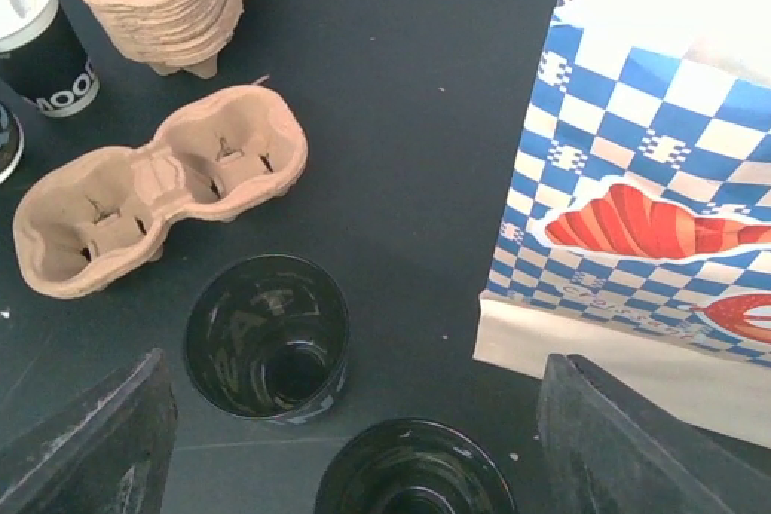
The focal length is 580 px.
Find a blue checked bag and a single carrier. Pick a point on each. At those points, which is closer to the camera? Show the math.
Blue checked bag: pixel (673, 124), depth: about 14.7 cm
Single carrier: pixel (161, 190), depth: about 40.6 cm
Compare the depths: 14.7 < 40.6
Closer to the camera: blue checked bag
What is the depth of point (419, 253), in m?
0.41
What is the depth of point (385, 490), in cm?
30.6
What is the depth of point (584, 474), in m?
0.08
